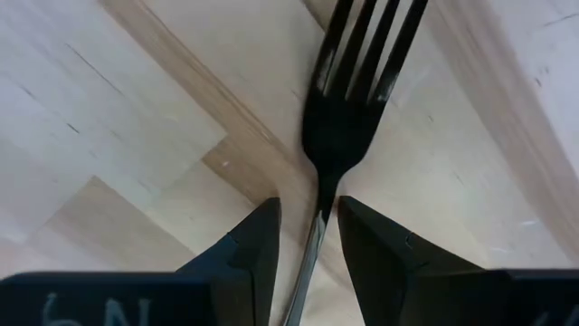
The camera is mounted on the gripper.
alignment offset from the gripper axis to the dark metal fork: right by 0.7 cm, up by 4.0 cm
